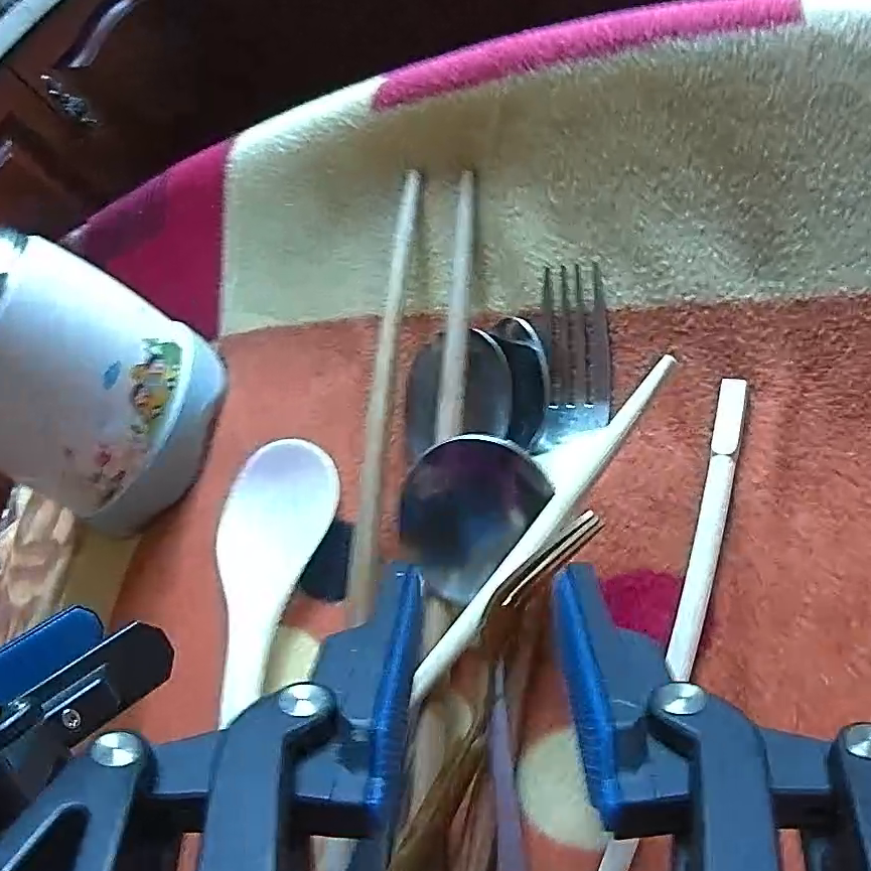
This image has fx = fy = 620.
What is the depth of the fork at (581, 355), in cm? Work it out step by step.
Actual span: about 1.9 cm
Edges: (547, 354), (611, 356)
Span in pixels = sqrt((611 - 547)^2 + (356 - 354)^2) = 64 px
Distance = focal length * actual span / span in pixels = 620 * 1.9 / 64 = 18.4 cm
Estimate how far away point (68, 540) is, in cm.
28.6
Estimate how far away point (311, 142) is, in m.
0.239
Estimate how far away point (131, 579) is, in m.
0.244
